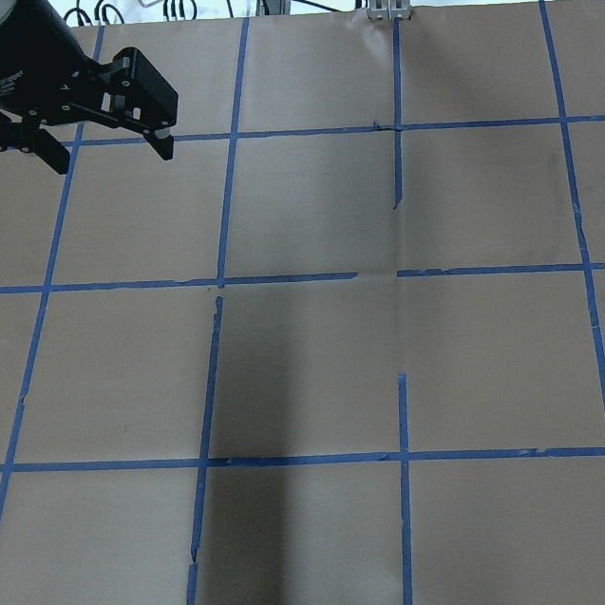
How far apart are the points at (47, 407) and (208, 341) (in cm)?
21.3
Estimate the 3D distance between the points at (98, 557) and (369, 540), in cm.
31.0
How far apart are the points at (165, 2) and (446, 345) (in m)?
0.81
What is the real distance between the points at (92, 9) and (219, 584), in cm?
99.5
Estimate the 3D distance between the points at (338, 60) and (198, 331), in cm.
48.0
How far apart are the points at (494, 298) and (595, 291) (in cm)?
13.2
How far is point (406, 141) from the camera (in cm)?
97.2
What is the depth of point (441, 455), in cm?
78.2
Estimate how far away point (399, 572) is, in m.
0.73
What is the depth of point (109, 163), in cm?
98.5
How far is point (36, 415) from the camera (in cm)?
83.1
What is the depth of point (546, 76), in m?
1.00
